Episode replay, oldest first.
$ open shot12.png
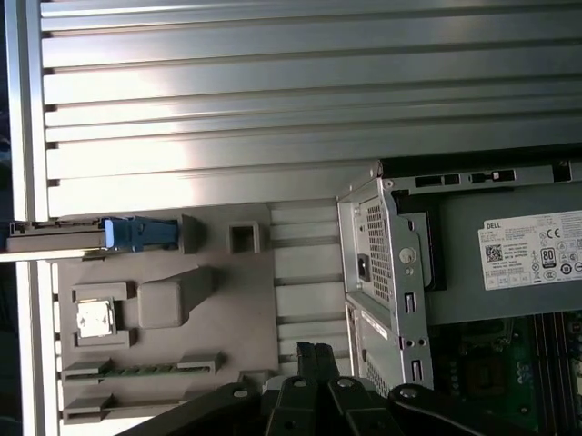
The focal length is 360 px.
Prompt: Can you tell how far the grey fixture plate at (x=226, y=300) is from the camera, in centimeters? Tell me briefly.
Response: Close to 36.6 cm.

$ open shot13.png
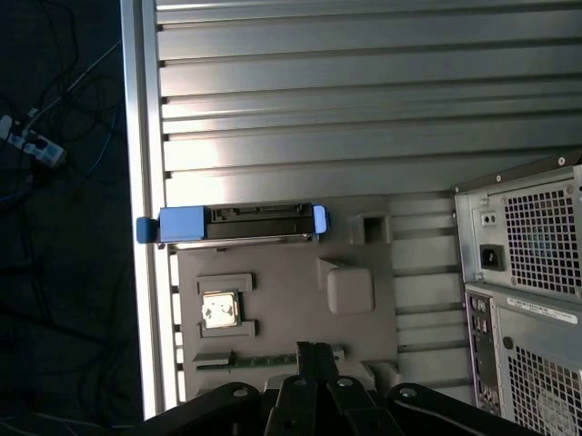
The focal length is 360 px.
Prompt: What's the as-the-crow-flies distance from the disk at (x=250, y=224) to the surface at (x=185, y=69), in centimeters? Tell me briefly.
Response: Looks like 24.6 cm.

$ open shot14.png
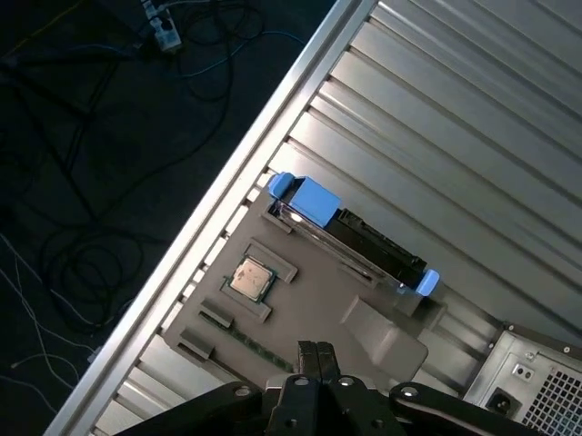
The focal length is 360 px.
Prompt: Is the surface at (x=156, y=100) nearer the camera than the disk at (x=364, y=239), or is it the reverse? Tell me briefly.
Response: The disk at (x=364, y=239) is closest.

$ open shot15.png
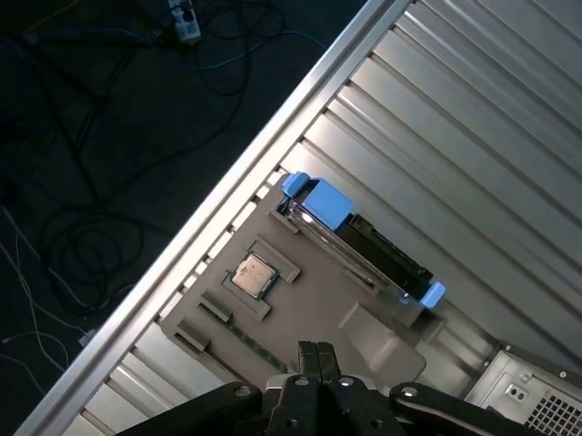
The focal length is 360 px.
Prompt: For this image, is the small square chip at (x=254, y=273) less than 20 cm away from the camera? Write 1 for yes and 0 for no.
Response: 0

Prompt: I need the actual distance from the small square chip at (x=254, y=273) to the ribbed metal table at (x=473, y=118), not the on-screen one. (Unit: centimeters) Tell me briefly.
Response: Just about 28.6 cm.

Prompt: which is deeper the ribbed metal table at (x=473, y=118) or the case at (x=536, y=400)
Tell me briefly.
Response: That would be the ribbed metal table.

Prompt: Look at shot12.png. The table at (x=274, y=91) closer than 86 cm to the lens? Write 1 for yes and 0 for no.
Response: 1

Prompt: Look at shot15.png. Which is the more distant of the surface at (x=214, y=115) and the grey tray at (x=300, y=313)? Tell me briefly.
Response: That's the surface at (x=214, y=115).

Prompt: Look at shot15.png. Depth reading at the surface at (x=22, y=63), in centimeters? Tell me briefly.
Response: The surface at (x=22, y=63) sits about 118.6 cm away.

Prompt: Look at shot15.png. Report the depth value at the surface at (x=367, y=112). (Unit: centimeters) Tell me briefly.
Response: Around 38.3 cm.

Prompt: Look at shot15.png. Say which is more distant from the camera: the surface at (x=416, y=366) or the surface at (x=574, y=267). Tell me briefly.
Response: The surface at (x=574, y=267) lies farther out.

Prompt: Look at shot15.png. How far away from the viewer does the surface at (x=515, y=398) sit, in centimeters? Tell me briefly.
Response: Around 33.3 cm.

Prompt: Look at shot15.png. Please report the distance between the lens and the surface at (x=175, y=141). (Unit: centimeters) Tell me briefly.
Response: About 120.3 cm from the camera.

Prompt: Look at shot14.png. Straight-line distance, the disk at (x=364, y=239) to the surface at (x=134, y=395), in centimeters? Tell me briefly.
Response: They're about 30.0 cm apart.

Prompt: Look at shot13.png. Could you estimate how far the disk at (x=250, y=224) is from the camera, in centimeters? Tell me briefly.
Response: About 22.0 cm from the camera.

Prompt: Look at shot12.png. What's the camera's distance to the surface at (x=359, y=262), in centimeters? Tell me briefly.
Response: Its depth is about 34.5 cm.

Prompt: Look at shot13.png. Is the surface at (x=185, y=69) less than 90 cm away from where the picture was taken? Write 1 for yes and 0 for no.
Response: 1

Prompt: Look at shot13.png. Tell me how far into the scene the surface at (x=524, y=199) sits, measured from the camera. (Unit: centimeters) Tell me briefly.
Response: Its depth is about 28.9 cm.

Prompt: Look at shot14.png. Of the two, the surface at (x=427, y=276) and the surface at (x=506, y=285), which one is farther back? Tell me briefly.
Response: The surface at (x=506, y=285) is the farther one.

